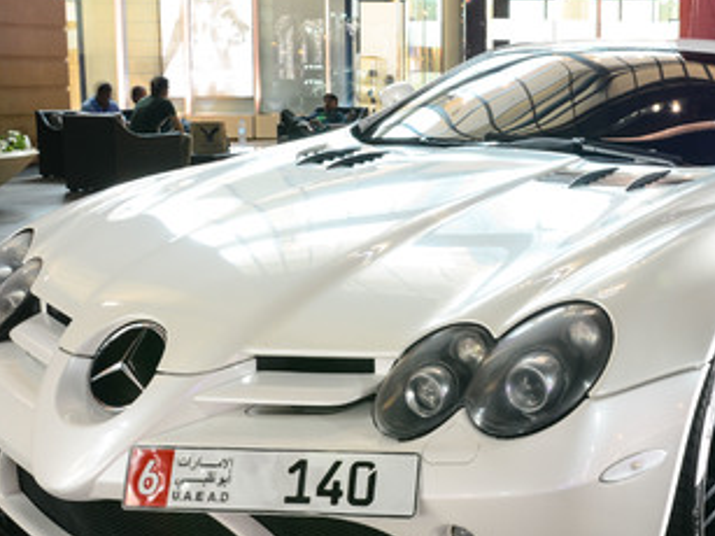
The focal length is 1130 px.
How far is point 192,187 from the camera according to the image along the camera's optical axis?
3348 mm

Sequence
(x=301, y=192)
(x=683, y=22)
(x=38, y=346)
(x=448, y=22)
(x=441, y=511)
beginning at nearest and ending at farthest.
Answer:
(x=441, y=511) < (x=38, y=346) < (x=301, y=192) < (x=683, y=22) < (x=448, y=22)

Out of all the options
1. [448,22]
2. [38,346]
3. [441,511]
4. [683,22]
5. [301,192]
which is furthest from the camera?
[448,22]

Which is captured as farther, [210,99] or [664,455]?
[210,99]

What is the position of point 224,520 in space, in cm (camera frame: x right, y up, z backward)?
(-25, -48, -217)

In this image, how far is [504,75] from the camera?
4087 mm

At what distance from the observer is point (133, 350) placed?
246 cm

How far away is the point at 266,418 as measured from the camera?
220 centimetres

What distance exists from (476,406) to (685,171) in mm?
1375

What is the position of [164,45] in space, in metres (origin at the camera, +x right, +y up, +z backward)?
(-3.80, 4.42, -23.31)

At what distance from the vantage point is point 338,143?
3917mm

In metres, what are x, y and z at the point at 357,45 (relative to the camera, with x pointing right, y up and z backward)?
(0.03, 4.40, -22.74)

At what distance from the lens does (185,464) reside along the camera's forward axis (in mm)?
2188

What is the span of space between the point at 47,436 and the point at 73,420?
0.21 feet

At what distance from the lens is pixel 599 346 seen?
2.18m

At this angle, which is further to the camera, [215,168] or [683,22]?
[683,22]

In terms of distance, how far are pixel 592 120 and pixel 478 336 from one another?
1638 mm

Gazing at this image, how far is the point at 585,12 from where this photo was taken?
22.3 metres

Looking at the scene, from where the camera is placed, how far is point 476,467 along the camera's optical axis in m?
2.05

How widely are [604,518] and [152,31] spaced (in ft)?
73.2

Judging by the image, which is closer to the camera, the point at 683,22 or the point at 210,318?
the point at 210,318

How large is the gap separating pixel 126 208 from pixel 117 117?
31.5 feet

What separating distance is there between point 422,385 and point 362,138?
196 cm
